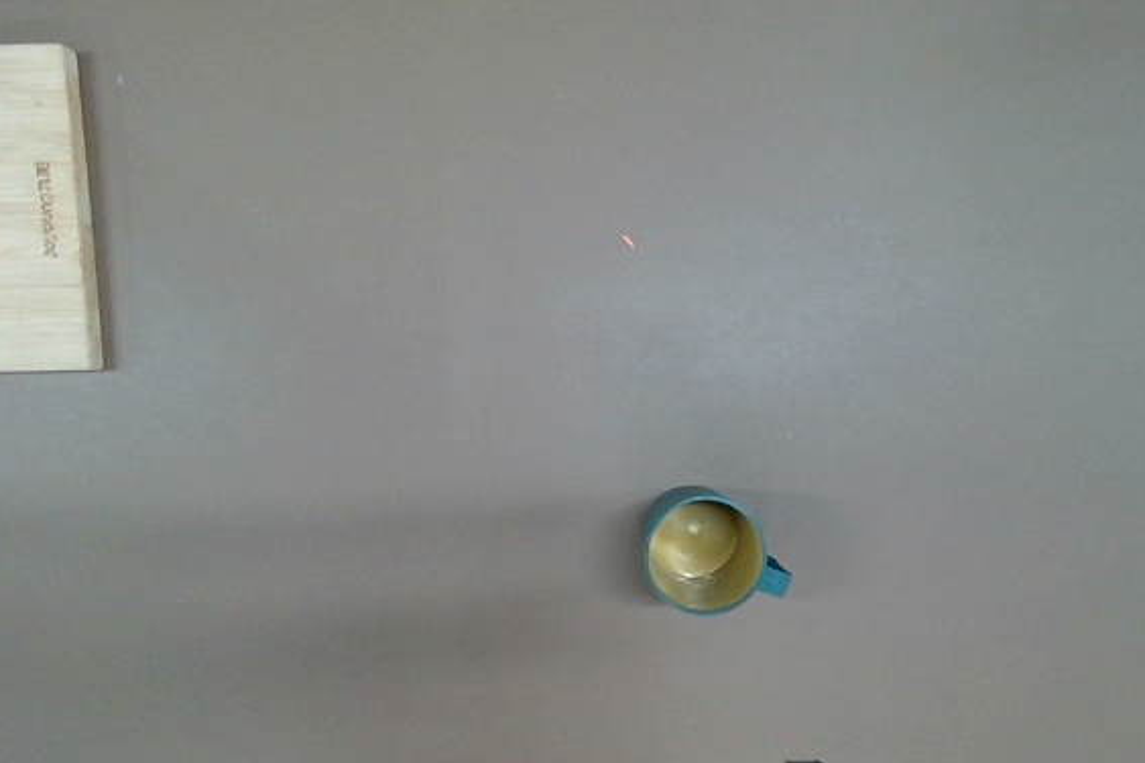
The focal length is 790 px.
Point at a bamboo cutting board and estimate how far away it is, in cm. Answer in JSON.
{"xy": [23, 289], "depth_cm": 59.3}
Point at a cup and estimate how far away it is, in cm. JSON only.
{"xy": [706, 548], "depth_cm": 61.4}
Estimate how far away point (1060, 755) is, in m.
0.633
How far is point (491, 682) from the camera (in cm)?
63.9
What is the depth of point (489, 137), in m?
0.588
